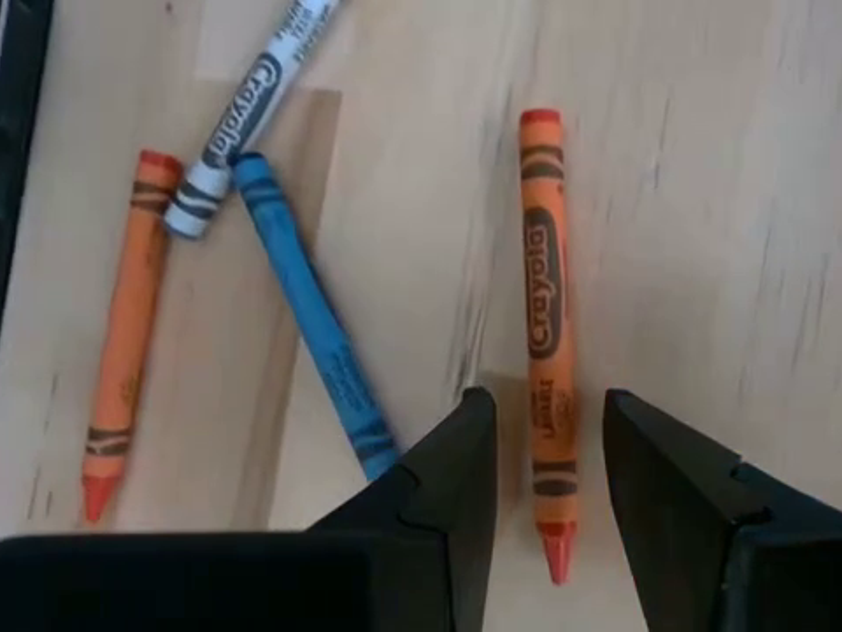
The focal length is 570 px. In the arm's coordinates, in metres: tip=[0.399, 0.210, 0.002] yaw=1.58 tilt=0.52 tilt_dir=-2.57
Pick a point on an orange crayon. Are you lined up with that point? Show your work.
Orange crayon: pixel (160, 167)
Where the gripper would land: (559, 411)
Error right in the picture ~ -0.096 m
Error up in the picture ~ 0.056 m
Picture right, in the arm's axes = (cos(yaw), sin(yaw)) = (cos(1.58), sin(1.58)) = (-0.009, 1.000)
Picture up, in the arm's axes = (-sin(yaw), cos(yaw)) = (-1.000, -0.009)
Move = error right * picture right + error up * picture up = -0.096 * (-0.009, 1.000) + 0.056 * (-1.000, -0.009) = (-0.055, -0.097) m
Goal = tip + move = (0.399, 0.210) + (-0.055, -0.097) = (0.344, 0.113) m
Length of the move = sqrt((-0.055)**2 + (-0.097)**2) = 0.112 m
Lined up (within 0.02 m)? 0.112 >= 0.02, so no
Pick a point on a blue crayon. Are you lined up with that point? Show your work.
Blue crayon: pixel (327, 341)
Where the gripper would land: (559, 411)
Error right in the picture ~ -0.051 m
Error up in the picture ~ 0.014 m
Picture right, in the arm's axes = (cos(yaw), sin(yaw)) = (cos(1.58), sin(1.58)) = (-0.009, 1.000)
Picture up, in the arm's axes = (-sin(yaw), cos(yaw)) = (-1.000, -0.009)
Move = error right * picture right + error up * picture up = -0.051 * (-0.009, 1.000) + 0.014 * (-1.000, -0.009) = (-0.014, -0.051) m
Goal = tip + move = (0.399, 0.210) + (-0.014, -0.051) = (0.385, 0.159) m
Length of the move = sqrt((-0.014)**2 + (-0.051)**2) = 0.053 m
Lined up (within 0.02 m)? 0.053 >= 0.02, so no
